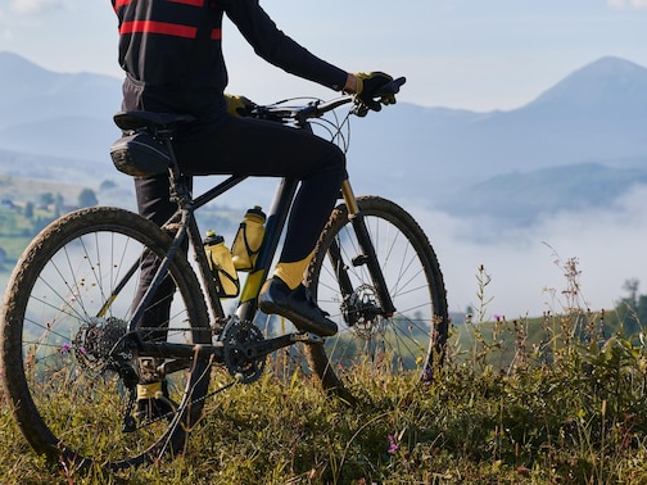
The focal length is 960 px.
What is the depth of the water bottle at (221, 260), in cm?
452.3
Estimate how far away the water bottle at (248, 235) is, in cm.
460.5
